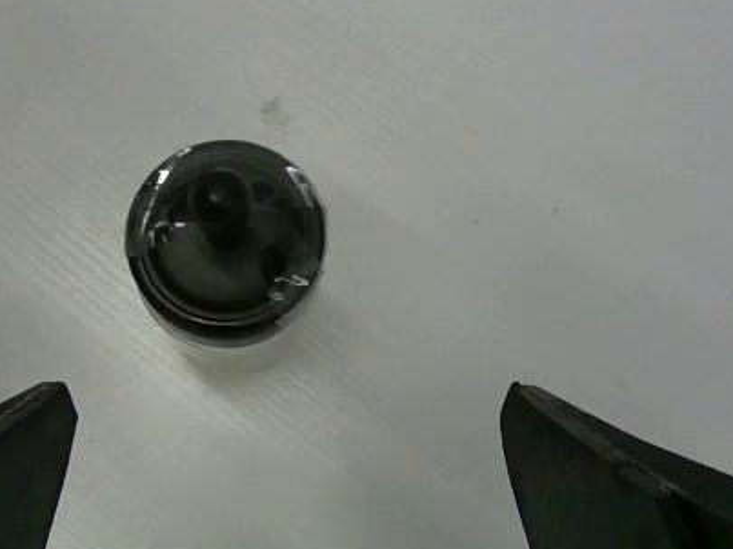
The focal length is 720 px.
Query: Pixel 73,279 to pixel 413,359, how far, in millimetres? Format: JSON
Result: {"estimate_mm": 157}
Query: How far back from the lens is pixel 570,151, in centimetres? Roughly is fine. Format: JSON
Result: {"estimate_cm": 36}
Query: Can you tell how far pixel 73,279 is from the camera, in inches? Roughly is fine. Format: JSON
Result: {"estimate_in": 12}
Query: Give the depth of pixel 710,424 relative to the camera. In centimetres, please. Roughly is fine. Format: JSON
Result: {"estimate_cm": 34}
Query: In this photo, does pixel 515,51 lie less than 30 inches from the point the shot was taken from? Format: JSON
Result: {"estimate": true}
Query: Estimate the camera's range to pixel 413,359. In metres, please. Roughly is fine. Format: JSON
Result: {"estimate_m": 0.32}
